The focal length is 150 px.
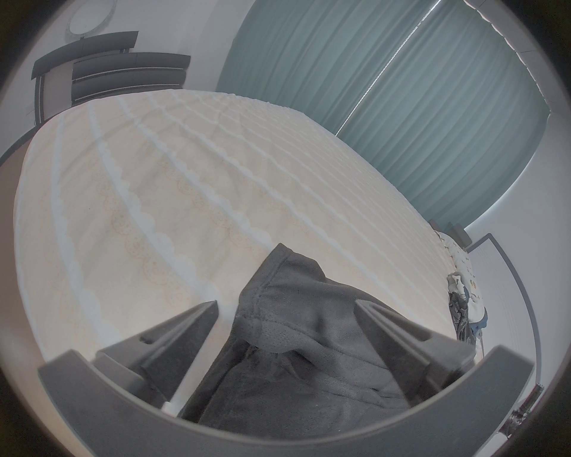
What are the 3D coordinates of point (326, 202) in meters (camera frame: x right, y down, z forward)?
(0.078, -0.049, 0.281)

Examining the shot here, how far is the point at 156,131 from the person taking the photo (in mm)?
180

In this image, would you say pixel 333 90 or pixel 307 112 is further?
pixel 307 112

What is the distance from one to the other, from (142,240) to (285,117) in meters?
0.763

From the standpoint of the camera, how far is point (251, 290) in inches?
4.79

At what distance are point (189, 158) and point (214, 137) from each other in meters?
0.090

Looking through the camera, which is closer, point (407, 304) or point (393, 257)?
point (407, 304)

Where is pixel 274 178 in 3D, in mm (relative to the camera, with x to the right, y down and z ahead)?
(-16, -81, 244)

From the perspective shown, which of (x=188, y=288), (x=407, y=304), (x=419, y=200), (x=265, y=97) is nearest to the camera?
(x=188, y=288)

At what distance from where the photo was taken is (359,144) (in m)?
1.266

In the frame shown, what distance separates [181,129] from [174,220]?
204 mm

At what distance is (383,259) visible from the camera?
263 millimetres

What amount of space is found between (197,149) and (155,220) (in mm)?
140

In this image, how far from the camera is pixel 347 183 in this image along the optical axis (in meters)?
0.404

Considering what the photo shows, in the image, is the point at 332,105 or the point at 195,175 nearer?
the point at 195,175

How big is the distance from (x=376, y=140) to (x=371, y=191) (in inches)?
42.81

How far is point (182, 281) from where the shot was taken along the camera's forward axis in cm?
10.2

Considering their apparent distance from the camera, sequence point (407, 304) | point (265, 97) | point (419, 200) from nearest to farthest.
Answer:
point (407, 304)
point (419, 200)
point (265, 97)

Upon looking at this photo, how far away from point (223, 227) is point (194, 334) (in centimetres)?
10.3

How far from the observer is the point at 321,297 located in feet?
0.465

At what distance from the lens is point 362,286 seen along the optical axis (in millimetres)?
193

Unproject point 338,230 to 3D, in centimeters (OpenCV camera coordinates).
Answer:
(8.7, 0.4, 24.3)

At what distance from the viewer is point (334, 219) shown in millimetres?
257
